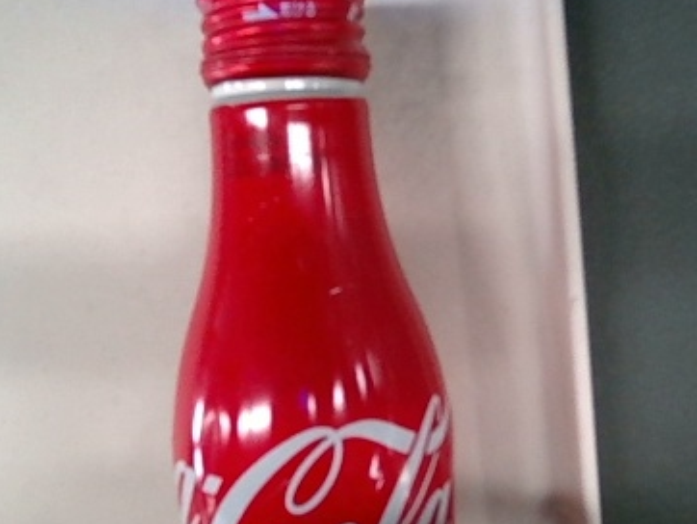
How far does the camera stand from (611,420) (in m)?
0.160

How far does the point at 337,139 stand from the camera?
119 mm

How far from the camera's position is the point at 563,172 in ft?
0.511

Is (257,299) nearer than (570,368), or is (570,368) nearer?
(257,299)

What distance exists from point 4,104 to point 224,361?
3.74 inches

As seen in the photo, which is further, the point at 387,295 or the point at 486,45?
the point at 486,45

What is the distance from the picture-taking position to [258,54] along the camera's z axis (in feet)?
0.381

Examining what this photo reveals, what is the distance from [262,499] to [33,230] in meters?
0.096

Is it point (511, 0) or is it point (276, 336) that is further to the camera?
point (511, 0)

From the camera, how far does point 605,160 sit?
0.154 m

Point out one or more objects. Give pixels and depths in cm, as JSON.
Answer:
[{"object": "bottle", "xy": [309, 436], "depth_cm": 11.1}]

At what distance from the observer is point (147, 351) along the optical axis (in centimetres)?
17.3

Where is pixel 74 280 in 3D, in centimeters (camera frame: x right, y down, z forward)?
(-6.4, 0.4, 17.3)

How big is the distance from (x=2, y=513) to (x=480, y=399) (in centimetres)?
12.2

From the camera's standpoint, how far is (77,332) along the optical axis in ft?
0.573

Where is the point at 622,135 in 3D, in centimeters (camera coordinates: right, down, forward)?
(5.6, -2.6, 15.3)

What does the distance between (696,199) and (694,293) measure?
2.0 centimetres

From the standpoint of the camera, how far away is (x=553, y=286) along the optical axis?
0.520 ft
